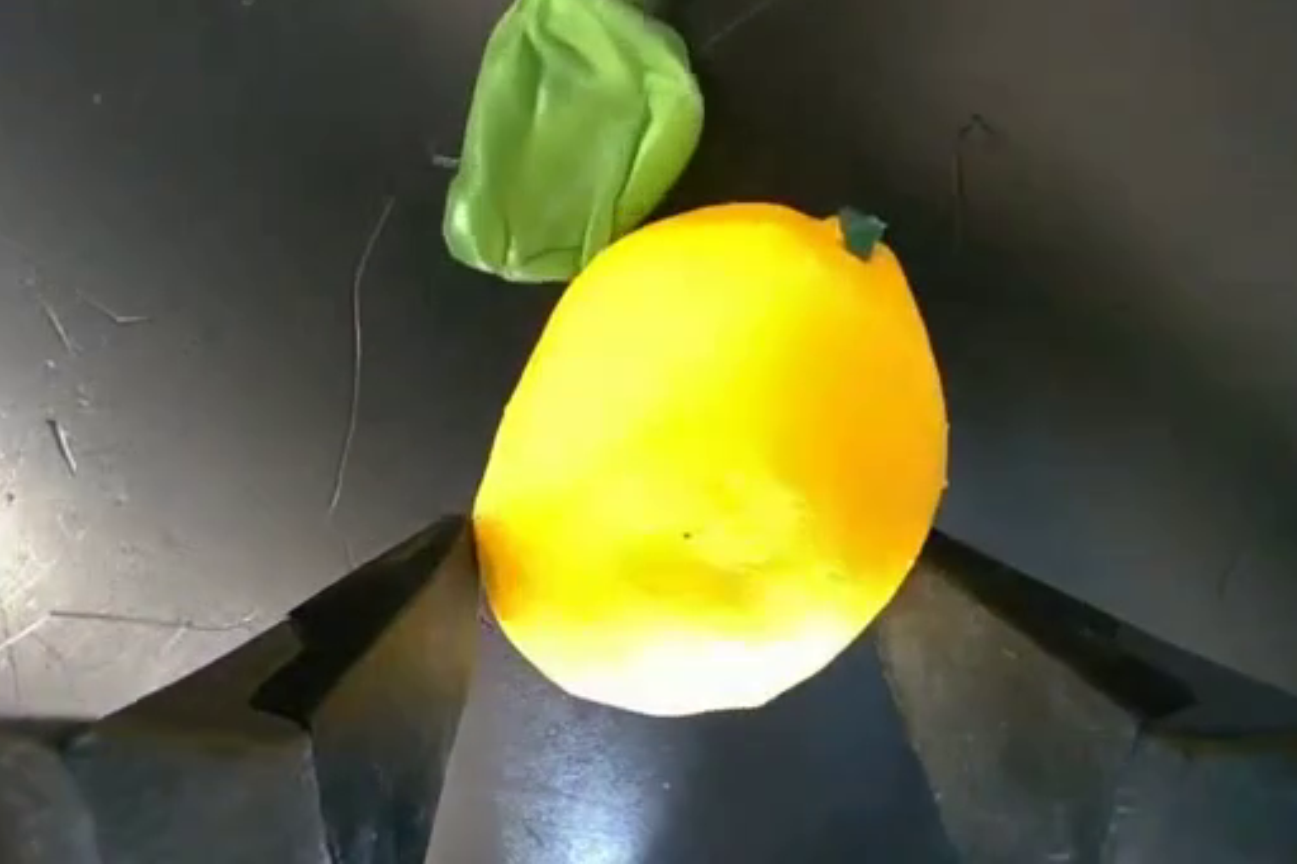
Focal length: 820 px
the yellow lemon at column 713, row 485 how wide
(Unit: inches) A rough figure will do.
Best guess: 2 inches.
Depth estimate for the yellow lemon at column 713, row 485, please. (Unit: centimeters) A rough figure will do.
I'd estimate 8 centimeters.
